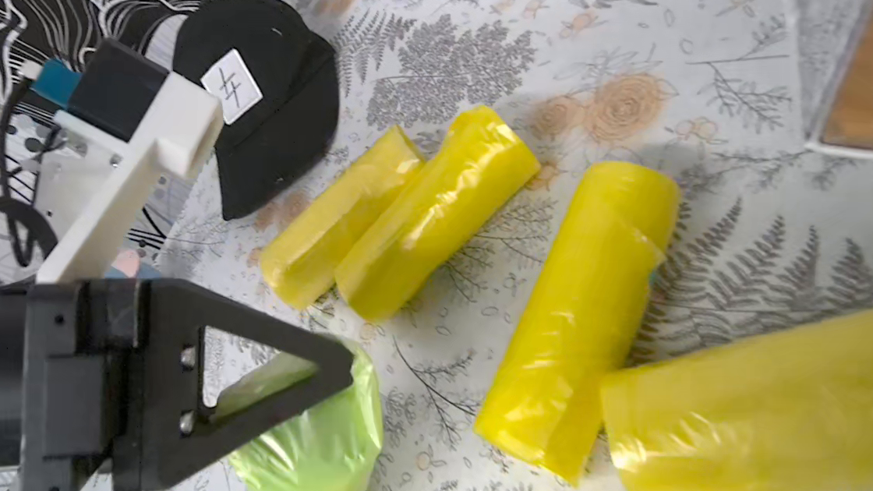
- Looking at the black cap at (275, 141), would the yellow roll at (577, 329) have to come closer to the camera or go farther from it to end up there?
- farther
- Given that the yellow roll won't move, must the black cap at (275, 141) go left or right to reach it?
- right
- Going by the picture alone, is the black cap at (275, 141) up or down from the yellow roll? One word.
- up
